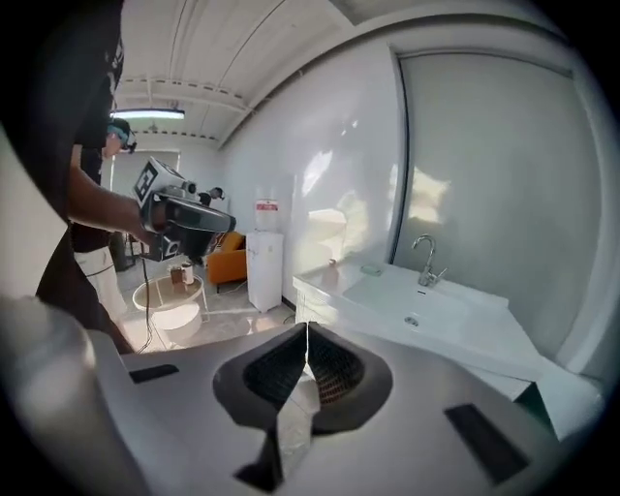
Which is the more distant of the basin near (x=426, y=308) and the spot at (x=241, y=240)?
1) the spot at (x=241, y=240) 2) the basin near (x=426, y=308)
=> 1) the spot at (x=241, y=240)
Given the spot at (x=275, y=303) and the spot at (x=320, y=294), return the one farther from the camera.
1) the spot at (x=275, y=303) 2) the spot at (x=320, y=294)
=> 1) the spot at (x=275, y=303)
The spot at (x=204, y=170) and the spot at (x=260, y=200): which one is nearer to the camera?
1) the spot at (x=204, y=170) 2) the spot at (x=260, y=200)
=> 2) the spot at (x=260, y=200)
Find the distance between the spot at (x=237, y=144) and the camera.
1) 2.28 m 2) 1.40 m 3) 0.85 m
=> 1) 2.28 m
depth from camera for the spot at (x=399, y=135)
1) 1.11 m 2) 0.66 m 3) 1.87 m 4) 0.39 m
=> 2) 0.66 m
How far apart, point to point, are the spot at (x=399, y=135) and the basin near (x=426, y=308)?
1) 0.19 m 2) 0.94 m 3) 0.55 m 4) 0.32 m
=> 2) 0.94 m
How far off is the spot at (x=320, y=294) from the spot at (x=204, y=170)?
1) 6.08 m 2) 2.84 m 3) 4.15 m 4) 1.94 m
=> 3) 4.15 m
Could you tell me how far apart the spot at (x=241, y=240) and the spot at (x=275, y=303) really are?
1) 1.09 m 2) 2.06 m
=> 1) 1.09 m
